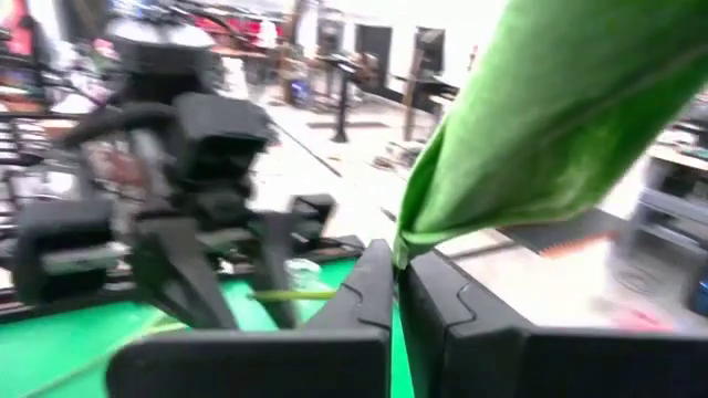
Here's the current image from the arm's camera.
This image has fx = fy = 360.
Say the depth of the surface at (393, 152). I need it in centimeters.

About 484.4 centimeters.

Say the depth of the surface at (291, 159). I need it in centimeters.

About 424.5 centimeters.

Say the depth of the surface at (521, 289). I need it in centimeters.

About 232.3 centimeters.

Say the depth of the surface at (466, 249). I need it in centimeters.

About 275.7 centimeters.

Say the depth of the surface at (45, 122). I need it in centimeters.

About 163.5 centimeters.

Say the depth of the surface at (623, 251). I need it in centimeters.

About 296.2 centimeters.

